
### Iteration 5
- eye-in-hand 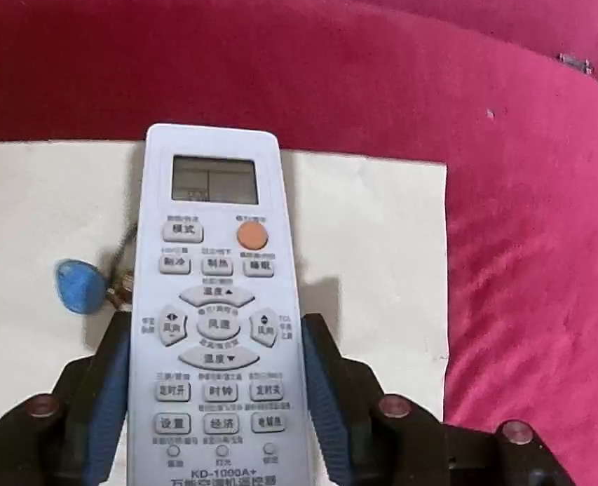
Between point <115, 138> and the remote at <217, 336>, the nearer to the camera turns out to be the remote at <217, 336>.

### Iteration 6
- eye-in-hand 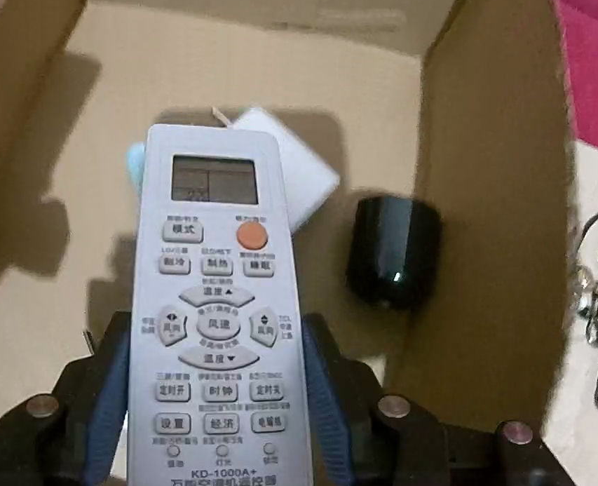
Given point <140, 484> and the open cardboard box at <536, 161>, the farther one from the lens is the open cardboard box at <536, 161>.
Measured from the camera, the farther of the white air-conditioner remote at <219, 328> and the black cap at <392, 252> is the black cap.
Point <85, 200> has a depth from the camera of 18.8 centimetres.
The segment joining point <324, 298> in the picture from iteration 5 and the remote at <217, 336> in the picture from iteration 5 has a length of 13.1 centimetres.
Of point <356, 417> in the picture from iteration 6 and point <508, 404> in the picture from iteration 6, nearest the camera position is point <356, 417> in the picture from iteration 6.

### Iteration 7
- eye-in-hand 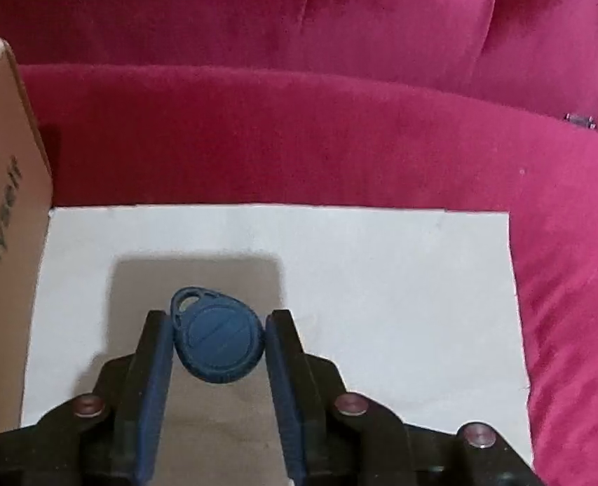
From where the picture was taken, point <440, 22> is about 34.6 centimetres away.
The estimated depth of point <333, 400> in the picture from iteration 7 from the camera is 8.8 centimetres.
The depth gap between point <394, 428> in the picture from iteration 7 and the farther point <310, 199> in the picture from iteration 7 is 20.4 centimetres.
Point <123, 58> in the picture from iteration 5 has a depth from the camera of 25.7 centimetres.
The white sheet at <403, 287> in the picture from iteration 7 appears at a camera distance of 25.6 centimetres.
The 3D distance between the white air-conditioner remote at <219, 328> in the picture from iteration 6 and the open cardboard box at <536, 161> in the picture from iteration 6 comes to 10.3 centimetres.
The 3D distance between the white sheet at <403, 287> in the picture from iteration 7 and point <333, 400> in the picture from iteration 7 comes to 17.7 centimetres.
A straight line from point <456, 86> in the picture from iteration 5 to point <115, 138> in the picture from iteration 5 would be 25.2 centimetres long.
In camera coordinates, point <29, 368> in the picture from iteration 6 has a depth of 16.8 centimetres.
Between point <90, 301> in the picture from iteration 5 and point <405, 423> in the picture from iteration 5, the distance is 18.5 centimetres.
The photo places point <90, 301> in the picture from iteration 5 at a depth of 20.8 centimetres.
